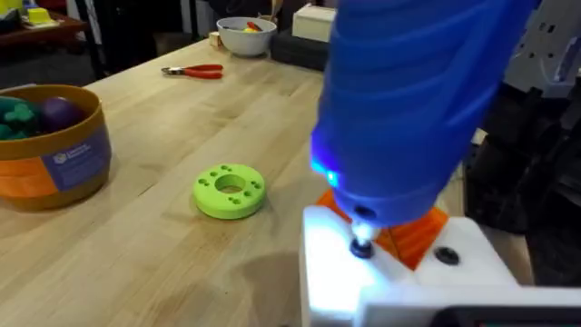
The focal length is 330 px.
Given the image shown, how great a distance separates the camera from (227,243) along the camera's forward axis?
1.178 feet

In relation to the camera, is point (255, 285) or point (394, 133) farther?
point (255, 285)

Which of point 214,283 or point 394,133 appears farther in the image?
point 214,283

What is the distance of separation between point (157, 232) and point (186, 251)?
0.043 m

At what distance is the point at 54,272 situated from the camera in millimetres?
314

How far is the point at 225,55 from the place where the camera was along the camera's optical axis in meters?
0.864

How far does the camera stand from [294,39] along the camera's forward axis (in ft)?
2.693

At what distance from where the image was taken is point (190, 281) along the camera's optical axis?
1.044 ft

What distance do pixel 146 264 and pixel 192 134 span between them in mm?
253

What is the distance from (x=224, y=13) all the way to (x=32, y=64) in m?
2.260

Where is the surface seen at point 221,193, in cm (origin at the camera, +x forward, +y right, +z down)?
(39.4, -7.9, 3.1)

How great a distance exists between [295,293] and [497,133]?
30.2cm

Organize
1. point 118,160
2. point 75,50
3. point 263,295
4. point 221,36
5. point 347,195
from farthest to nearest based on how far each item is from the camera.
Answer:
point 75,50 > point 221,36 > point 118,160 > point 263,295 > point 347,195

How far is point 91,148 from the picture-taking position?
369 millimetres

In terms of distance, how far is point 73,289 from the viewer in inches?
11.88

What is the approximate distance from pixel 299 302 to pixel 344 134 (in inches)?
10.10

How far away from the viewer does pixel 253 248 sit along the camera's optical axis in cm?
35.7

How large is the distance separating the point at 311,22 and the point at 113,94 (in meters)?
0.477

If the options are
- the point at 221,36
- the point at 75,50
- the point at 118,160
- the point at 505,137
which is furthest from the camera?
the point at 75,50

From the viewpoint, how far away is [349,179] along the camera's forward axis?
101 millimetres

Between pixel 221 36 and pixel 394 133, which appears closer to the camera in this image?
pixel 394 133

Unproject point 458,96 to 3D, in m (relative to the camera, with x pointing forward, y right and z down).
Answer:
(0.081, 0.042, -0.017)

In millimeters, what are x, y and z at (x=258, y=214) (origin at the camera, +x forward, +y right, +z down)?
(399, -36, 58)
